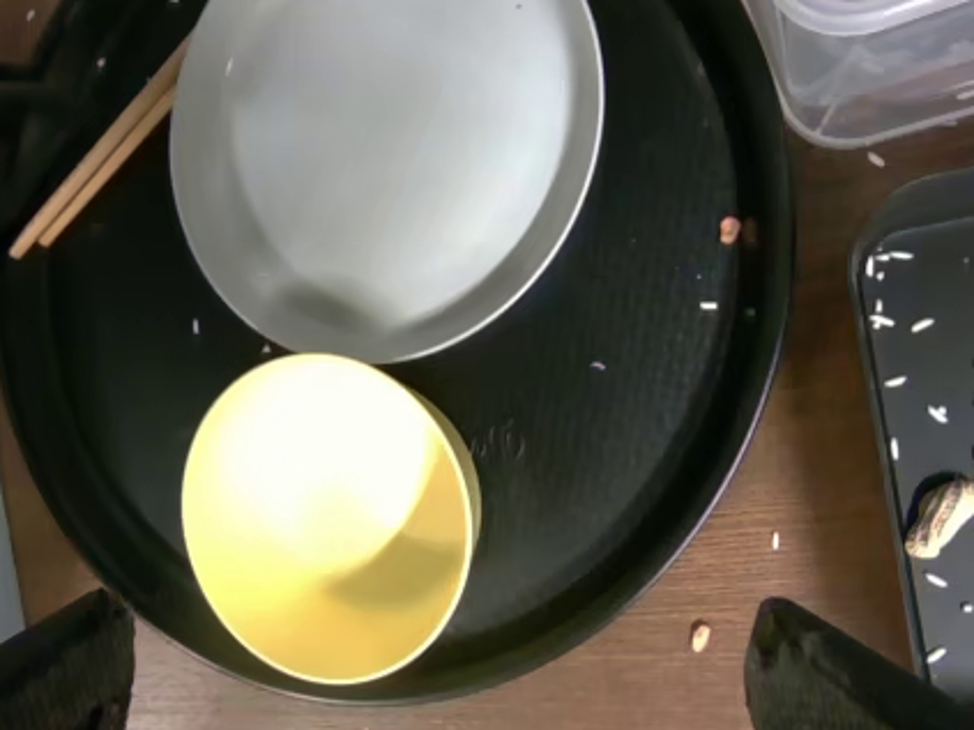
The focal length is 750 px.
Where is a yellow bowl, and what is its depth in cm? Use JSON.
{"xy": [328, 521], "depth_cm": 31.2}
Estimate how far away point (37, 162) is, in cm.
36.7
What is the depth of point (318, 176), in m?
0.319
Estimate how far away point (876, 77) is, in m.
0.235
